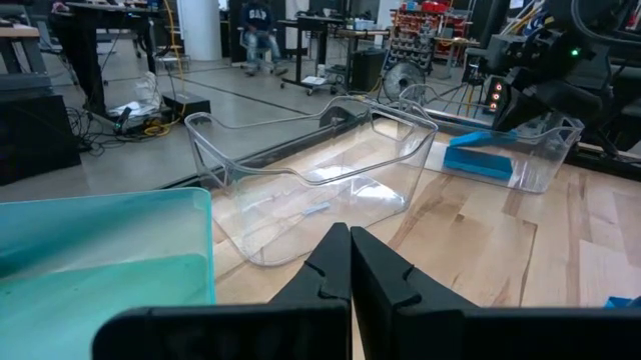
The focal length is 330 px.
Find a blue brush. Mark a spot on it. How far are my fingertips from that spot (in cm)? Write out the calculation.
Where the fingertips would meet: pixel (353, 238), depth ≈ 11.0 cm
Blue brush: pixel (491, 165), depth ≈ 50.3 cm
Ahead = object depth - fingertip depth = 50.3 - 11.0 = 39.3 cm
Right of the fingertips ≈ 25.1 cm
Down from the fingertips ≈ -4.4 cm
Straight-line distance = √(ahead² + right² + down²) = √(39.3² + 25.1² + (-4.4)²) = 46.8 cm
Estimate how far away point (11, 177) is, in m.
1.78
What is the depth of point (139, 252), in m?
0.31
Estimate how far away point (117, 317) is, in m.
0.04
